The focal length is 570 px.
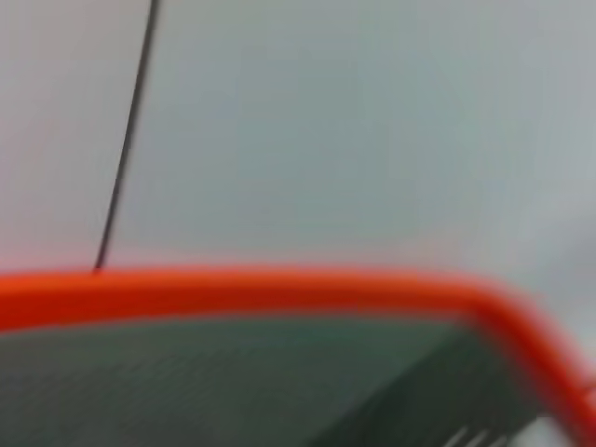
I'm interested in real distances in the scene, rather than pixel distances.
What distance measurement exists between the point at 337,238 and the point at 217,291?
0.067m

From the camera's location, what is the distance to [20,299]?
0.229 metres

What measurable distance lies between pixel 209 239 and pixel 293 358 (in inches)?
3.85

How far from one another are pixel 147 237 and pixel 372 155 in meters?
0.107

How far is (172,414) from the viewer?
0.303 meters

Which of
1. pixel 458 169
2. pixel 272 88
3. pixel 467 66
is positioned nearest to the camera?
pixel 272 88

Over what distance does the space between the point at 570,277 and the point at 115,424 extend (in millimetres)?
316

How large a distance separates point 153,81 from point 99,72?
0.018 meters

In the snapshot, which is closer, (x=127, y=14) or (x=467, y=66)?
(x=127, y=14)

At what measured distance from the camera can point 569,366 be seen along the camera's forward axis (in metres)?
0.315

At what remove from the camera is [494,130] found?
283mm

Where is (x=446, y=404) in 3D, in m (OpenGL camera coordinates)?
(0.099, -0.114, -0.366)

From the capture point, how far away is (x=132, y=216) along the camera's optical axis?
0.232 m

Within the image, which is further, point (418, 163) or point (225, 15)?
point (418, 163)

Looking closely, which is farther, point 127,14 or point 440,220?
point 440,220

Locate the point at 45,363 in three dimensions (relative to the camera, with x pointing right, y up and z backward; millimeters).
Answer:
(-108, -60, -252)

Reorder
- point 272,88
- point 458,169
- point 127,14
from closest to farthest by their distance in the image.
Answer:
point 127,14 < point 272,88 < point 458,169

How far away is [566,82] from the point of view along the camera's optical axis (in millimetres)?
283

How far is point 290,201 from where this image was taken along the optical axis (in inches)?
10.19

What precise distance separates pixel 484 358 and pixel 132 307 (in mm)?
212

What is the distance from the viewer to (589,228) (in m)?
0.386

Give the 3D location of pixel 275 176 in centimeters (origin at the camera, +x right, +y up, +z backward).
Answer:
(-0.7, 2.2, -24.7)

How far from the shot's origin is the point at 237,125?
8.83 inches
